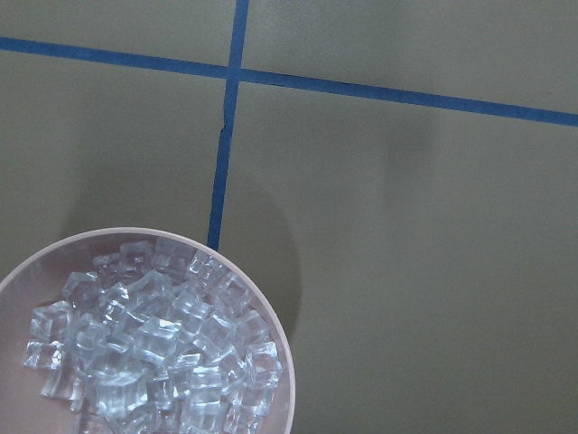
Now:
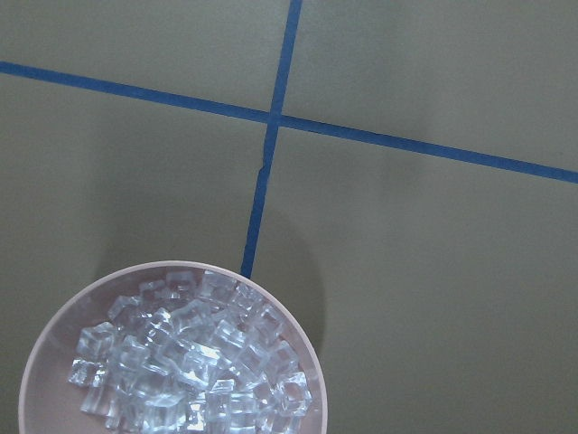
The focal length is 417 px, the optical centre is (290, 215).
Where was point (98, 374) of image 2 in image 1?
[56, 356]
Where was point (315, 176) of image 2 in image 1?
[282, 134]
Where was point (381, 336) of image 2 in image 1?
[362, 302]
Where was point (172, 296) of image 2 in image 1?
[128, 268]
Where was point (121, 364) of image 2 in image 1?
[77, 344]
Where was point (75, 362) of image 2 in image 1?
[29, 344]
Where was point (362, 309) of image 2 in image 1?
[340, 275]
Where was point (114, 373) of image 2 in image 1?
[72, 354]
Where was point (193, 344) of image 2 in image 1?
[151, 318]
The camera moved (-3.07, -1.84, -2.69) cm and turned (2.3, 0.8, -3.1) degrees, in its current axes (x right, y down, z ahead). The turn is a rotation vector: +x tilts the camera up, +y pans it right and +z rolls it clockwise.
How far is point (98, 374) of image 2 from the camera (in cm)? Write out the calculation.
Match in image 1: (56, 356)
Lens distortion: small
With the camera's turn undone = (56, 356) rotated by (-2.3, -0.8, 3.1) degrees = (37, 363)
Parallax in x = 37 - 98 = -61 px
Pixels from centre = 37 - 290 = -253 px
Depth = (focal length × move right - pixels from centre × move ahead) / parallax = (417 × (-3.07) - (-253) × (-2.69)) / (-61) = (-1280.19 - 680.57) / (-61) = -1960.76 / (-61) = 32.1 cm
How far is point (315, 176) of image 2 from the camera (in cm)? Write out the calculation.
Match in image 1: (282, 134)
Lens distortion: small
With the camera's turn undone = (282, 134) rotated by (-2.3, -0.8, 3.1) degrees = (280, 151)
Parallax in x = 280 - 315 = -35 px
Pixels from centre = 280 - 290 = -10 px
Depth = (focal length × move right - pixels from centre × move ahead) / parallax = (417 × (-3.07) - (-10) × (-2.69)) / (-35) = (-1280.19 - 26.9) / (-35) = -1307.09 / (-35) = 37.3 cm
